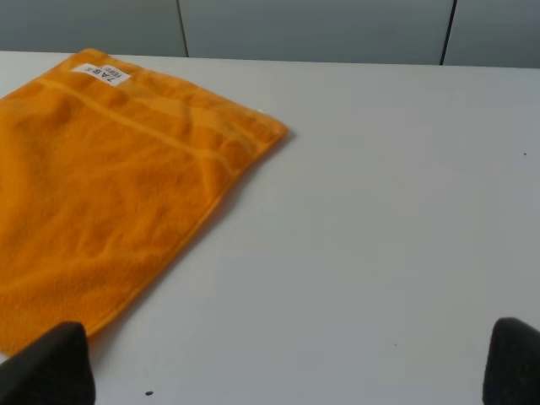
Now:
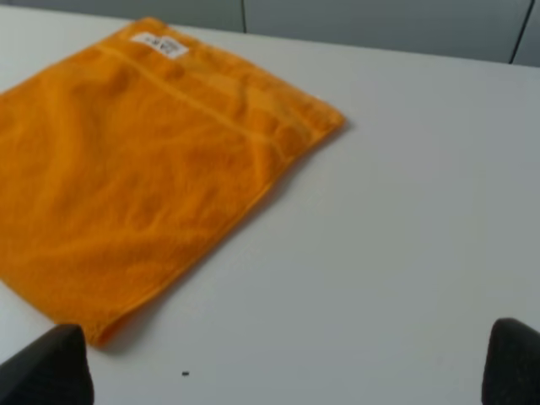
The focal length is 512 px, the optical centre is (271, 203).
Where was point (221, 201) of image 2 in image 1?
[172, 219]
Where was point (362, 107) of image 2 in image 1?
[303, 116]
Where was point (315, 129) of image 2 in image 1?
[259, 141]
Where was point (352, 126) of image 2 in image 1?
[295, 136]
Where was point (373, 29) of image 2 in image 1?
[309, 42]
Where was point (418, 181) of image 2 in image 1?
[362, 181]
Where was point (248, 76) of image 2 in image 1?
[191, 96]
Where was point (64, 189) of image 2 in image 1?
[12, 224]
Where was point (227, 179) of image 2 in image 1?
[177, 197]
